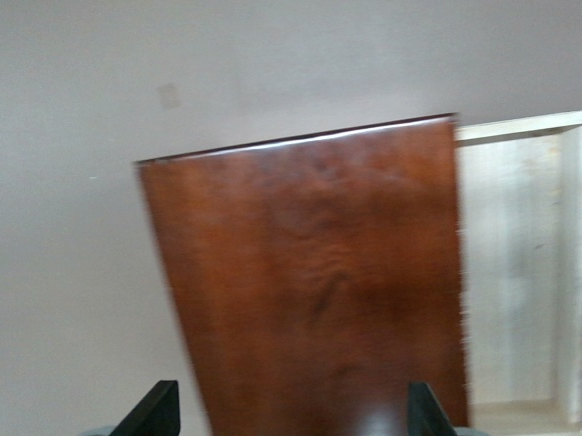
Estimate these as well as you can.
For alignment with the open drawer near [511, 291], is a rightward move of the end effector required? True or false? True
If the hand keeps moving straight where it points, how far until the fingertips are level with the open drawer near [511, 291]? The forward distance from the fingertips along the gripper's axis to the open drawer near [511, 291] is 0.232 m.
